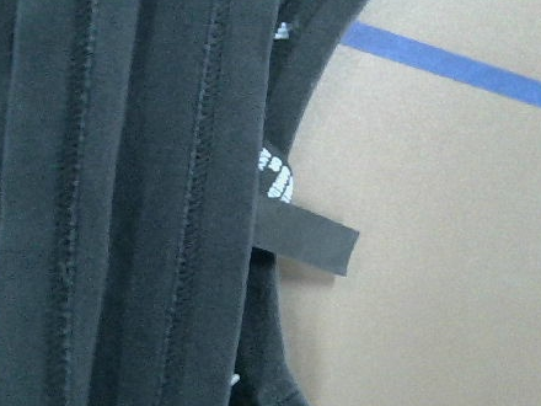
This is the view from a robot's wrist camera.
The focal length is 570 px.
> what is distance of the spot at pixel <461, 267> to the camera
Close to 21.1 cm.
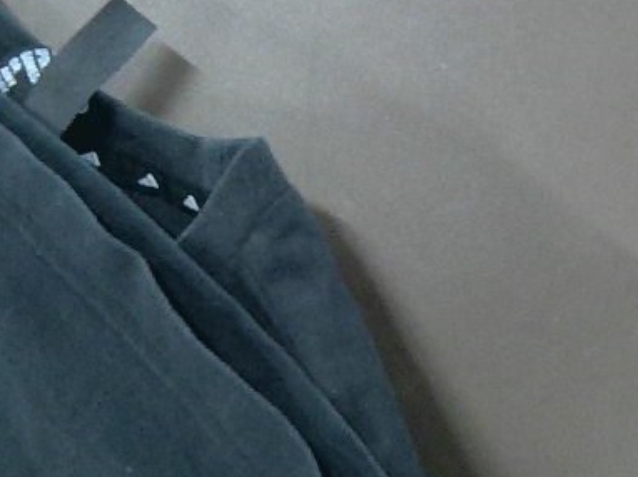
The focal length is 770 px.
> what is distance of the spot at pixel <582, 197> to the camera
Close to 20.5 cm.
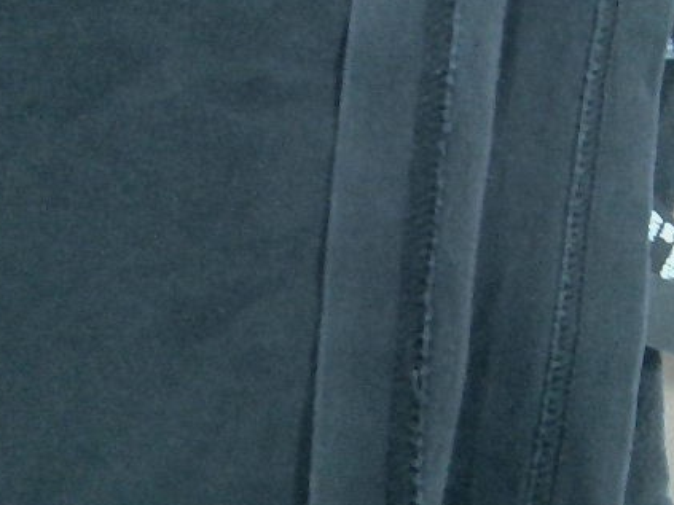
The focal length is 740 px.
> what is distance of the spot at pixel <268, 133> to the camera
Close to 15.5 cm.
